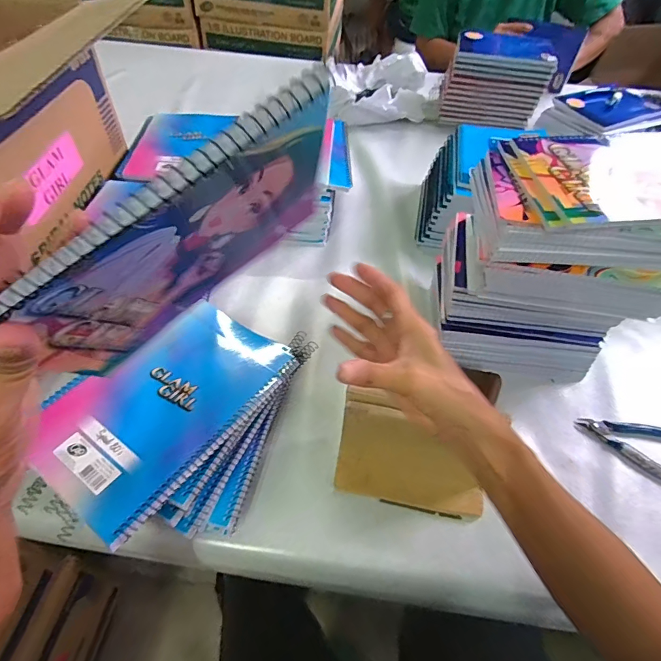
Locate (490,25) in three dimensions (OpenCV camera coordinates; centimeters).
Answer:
(47.6, -90.8, 123.6)

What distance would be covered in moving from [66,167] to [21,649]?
0.746 meters

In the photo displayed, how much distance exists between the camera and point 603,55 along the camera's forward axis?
4.426ft

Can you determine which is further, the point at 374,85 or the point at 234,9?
the point at 234,9

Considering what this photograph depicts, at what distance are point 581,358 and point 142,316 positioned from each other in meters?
0.525

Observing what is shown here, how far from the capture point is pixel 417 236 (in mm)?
719

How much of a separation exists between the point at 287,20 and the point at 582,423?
1.390 m

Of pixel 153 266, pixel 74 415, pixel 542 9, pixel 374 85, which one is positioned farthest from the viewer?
pixel 542 9

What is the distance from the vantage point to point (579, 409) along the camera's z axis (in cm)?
53.1

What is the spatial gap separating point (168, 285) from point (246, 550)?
0.299m

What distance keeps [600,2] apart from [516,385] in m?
1.265

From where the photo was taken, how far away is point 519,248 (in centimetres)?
41.4

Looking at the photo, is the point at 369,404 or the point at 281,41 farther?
the point at 281,41

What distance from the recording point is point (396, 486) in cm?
44.9

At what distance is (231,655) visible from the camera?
0.532 metres

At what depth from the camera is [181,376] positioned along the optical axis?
0.412 meters

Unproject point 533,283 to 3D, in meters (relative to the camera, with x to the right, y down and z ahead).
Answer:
(0.221, -0.051, 0.451)

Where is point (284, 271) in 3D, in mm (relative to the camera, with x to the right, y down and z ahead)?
(-73, -94, 662)

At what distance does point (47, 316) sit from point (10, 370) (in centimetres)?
3.2

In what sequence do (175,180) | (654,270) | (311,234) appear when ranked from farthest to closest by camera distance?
(311,234), (654,270), (175,180)

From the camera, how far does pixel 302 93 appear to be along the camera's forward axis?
0.173 meters

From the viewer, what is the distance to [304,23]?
1282 mm

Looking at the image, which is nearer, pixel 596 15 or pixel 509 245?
pixel 509 245
